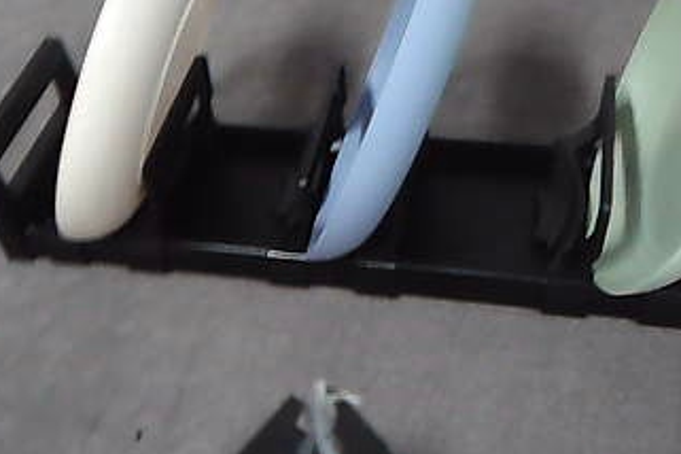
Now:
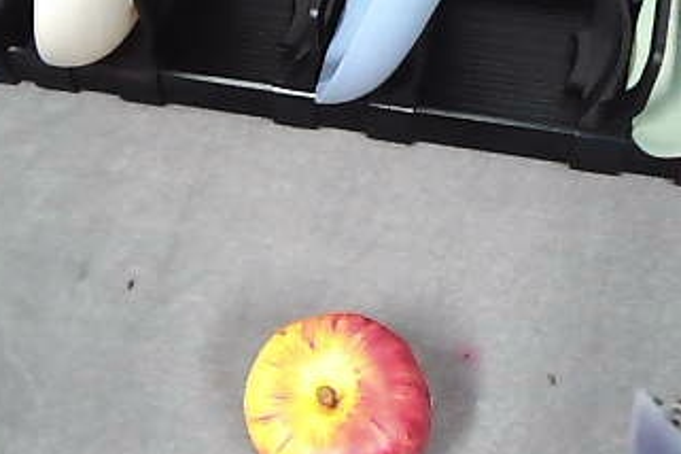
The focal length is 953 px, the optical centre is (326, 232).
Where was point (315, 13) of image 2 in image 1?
[303, 184]
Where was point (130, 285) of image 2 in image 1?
[138, 436]
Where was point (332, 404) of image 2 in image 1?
out of view
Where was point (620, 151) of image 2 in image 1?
[584, 294]
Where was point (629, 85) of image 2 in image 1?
[586, 236]
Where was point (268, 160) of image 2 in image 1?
[265, 317]
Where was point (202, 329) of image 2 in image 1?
out of view
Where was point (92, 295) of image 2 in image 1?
[102, 448]
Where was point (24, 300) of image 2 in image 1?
out of view
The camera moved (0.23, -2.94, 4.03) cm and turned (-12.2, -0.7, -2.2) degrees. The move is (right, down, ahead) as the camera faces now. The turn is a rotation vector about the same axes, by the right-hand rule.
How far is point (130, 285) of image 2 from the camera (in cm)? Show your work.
Match in image 1: (138, 436)
Lens distortion: small
With the camera's turn undone = (138, 436) rotated by (12.2, 0.7, 2.2) degrees = (150, 223)
Shift in y = 223 - 285 = -62 px
Pixels from centre = 223 - 232 = -9 px
Depth = (focal length · move down - pixels from centre · move ahead) / shift = (953 · (-2.94) - (-9) · 4.03) / (-62) = (-2801.82 - (-36.27)) / (-62) = -2765.55 / (-62) = 44.6 cm
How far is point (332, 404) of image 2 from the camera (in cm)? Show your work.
Match in image 1: out of view, so can't triangulate
Estimated depth ≈ 34.8 cm
